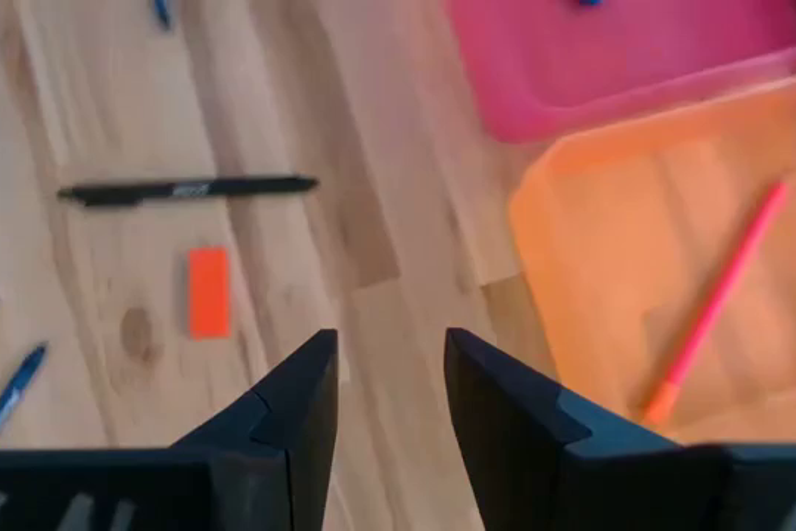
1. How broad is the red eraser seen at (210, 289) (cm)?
2.4 cm
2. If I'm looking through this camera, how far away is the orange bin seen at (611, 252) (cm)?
29.9 cm
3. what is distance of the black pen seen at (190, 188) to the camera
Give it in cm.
27.9 cm
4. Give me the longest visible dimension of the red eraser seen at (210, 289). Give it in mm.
53 mm
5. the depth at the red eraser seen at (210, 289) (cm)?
27.6 cm
